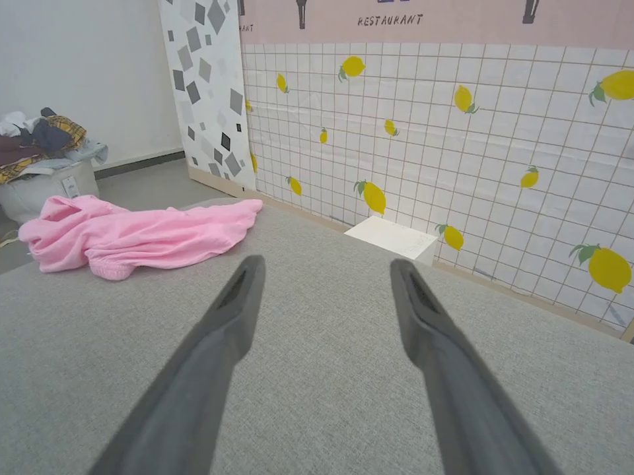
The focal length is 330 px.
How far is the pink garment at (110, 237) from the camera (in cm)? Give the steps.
Real size ≈ 28.4 cm
Endpoints: (18, 235), (239, 241)
Apparent size = sqrt((239 - 18)^2 + (241 - 235)^2) = 221 px
Distance from the camera = focal length * real size / apparent size = 330 * 28.4 / 221 = 42.4 cm
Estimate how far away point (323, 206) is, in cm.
119.3
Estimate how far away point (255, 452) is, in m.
0.216
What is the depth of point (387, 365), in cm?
27.7
